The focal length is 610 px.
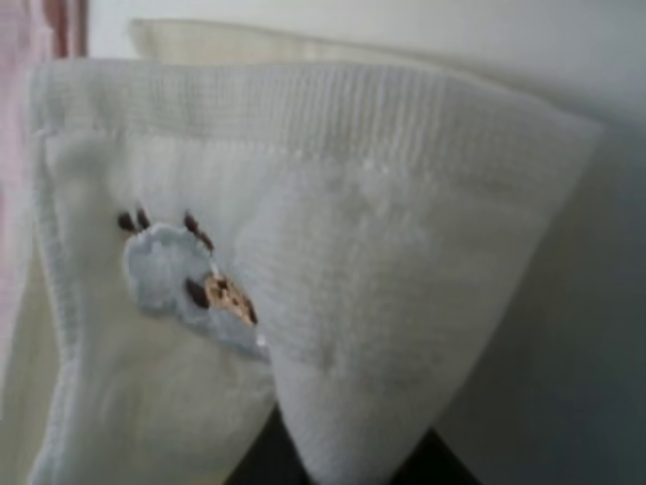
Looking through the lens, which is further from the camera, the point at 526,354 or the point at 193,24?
the point at 193,24

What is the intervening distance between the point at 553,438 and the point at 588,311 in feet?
0.082

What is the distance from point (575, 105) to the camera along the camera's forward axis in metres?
0.094

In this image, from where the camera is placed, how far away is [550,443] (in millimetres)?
111

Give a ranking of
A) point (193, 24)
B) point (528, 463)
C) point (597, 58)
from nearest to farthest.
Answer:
point (597, 58) → point (528, 463) → point (193, 24)

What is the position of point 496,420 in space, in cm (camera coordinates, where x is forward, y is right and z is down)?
(11.7, 3.2, 3.3)

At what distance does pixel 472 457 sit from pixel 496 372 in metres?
0.020

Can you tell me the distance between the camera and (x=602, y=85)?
0.299 ft

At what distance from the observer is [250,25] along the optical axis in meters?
0.134

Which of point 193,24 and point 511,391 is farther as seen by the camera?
point 193,24

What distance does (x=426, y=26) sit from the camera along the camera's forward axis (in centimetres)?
10.7

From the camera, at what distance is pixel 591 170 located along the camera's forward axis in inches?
3.76

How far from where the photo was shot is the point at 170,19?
0.492 feet

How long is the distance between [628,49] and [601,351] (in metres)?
0.047

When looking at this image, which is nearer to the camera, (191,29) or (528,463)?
(528,463)

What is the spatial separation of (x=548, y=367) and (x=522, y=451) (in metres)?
0.018

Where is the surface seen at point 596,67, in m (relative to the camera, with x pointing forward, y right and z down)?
(0.091, 0.040, -0.026)

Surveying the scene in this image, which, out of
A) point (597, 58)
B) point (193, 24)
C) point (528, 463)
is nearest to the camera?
point (597, 58)

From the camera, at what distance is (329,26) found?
0.394 feet

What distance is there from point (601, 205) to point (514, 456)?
0.050m

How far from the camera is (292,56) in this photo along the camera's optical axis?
12.8 centimetres

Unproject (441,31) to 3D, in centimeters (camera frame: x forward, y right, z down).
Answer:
(10.6, 2.0, -3.6)
